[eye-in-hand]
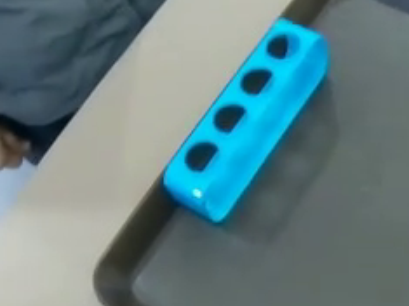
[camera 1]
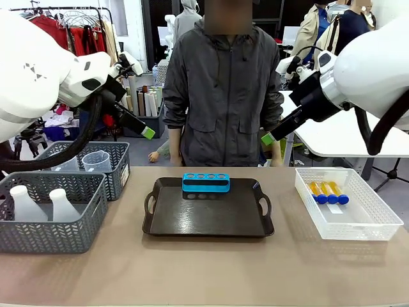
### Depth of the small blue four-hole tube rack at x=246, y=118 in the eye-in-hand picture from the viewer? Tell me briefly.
I'd estimate 47.8 centimeters.

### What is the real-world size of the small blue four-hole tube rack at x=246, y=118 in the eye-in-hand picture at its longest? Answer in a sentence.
I'd put the small blue four-hole tube rack at x=246, y=118 in the eye-in-hand picture at 17.4 centimeters.

